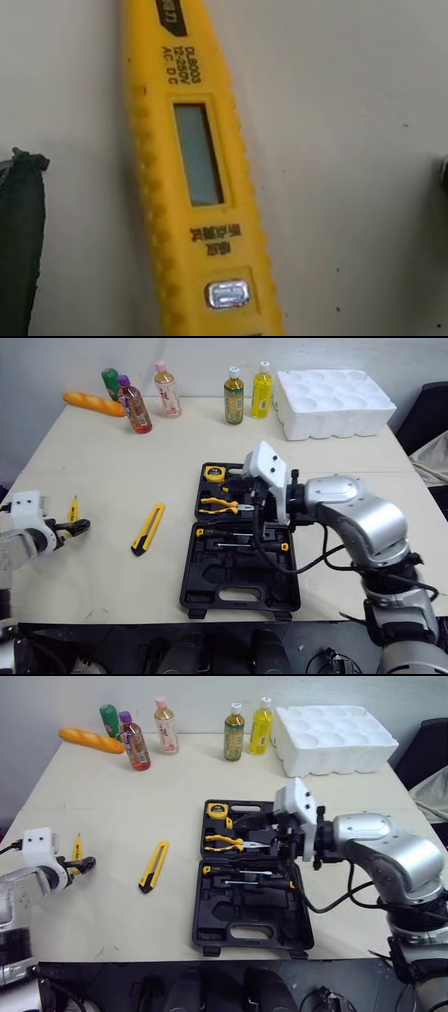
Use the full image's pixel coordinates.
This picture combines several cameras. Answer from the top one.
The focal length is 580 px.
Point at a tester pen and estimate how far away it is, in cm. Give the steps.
Pixel: (189, 136)
Opposite edges: (137, 140), (238, 120)
Apparent span = √((238 − 137)² + (140 − 120)²) = 103 px
True span ≈ 1.7 cm
Depth = focal length × true span / apparent span = 580 × 1.7 / 103 = 9.6 cm
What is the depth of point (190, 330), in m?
0.080
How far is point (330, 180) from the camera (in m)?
0.097
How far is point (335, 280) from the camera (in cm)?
9.4
